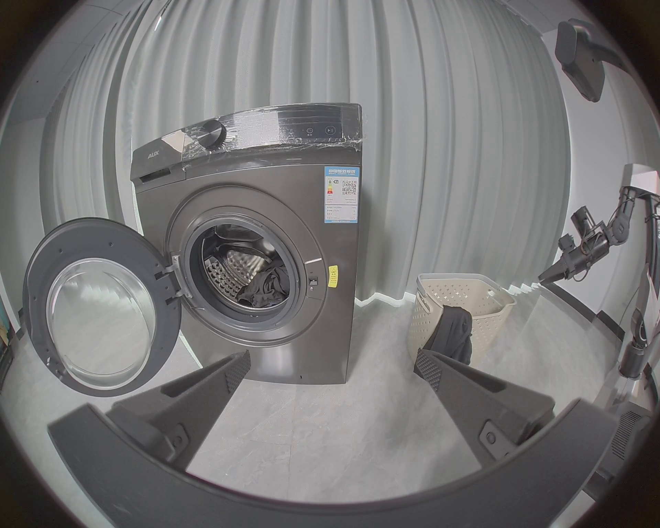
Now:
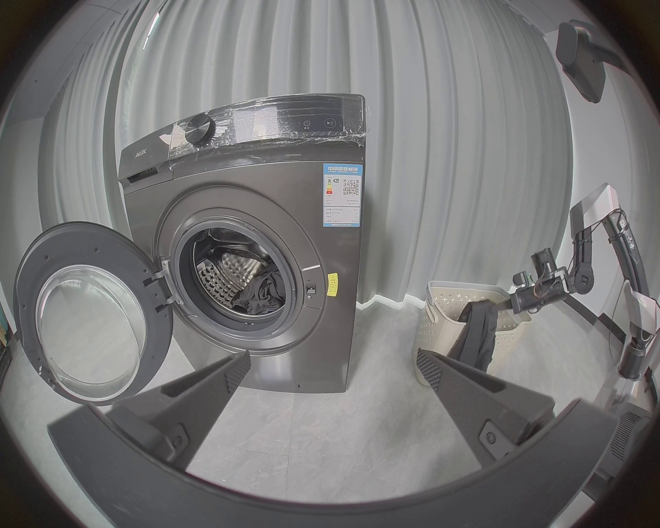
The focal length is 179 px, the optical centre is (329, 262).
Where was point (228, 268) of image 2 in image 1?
[232, 265]
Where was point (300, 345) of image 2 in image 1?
[302, 335]
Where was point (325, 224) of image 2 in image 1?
[326, 220]
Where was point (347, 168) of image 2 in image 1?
[345, 171]
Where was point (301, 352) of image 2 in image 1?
[303, 343]
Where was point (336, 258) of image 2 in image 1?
[335, 253]
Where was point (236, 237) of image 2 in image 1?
[241, 235]
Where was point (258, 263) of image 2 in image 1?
[262, 260]
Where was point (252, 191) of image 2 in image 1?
[259, 191]
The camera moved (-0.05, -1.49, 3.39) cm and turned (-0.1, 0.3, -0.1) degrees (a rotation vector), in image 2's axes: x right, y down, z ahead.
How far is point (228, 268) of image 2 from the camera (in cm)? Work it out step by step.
In image 1: (232, 265)
Lens distortion: too large to triangulate
Depth ~ 68.7 cm
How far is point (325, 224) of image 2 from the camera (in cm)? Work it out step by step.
In image 1: (326, 220)
Lens distortion: small
Corrected for the turn = (326, 220) rotated by (0.1, -0.3, 0.1) degrees = (325, 220)
Disparity in y = 220 - 224 = -4 px, too small to triangulate
Depth ~ 31.7 cm
